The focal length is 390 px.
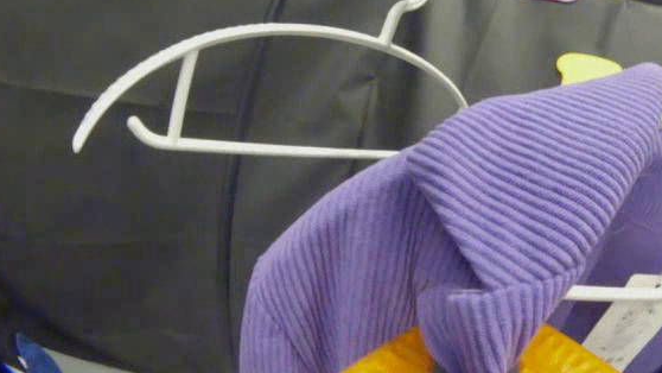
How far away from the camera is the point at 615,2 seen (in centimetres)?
59.6

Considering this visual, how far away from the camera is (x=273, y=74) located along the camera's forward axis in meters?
0.90

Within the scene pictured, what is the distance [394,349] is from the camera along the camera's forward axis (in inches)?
4.68

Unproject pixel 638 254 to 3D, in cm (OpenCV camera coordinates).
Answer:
(15.3, 5.0, 14.8)

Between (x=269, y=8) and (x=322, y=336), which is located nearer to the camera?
(x=322, y=336)

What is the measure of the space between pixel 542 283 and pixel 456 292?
0.082ft

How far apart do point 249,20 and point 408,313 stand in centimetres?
86.4

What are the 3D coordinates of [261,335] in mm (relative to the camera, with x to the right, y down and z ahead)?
(-35, 73, 152)

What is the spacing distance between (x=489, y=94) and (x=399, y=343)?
2.835 feet

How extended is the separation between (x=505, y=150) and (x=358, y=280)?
72 mm

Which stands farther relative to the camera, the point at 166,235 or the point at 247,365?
the point at 166,235

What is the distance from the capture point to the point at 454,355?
0.10 m

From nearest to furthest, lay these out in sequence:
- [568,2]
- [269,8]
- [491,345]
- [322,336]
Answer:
[491,345] → [322,336] → [269,8] → [568,2]

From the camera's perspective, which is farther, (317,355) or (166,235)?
(166,235)

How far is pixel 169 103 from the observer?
2.590ft

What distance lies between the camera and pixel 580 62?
2.180ft

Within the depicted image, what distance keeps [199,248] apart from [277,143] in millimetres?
392

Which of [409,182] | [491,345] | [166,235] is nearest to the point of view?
[491,345]

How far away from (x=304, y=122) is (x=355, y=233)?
889 millimetres

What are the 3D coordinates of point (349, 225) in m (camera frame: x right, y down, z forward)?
(0.006, 0.015, 0.132)

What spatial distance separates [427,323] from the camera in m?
0.11

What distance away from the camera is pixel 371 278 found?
13.0 cm

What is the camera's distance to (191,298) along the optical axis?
1019mm
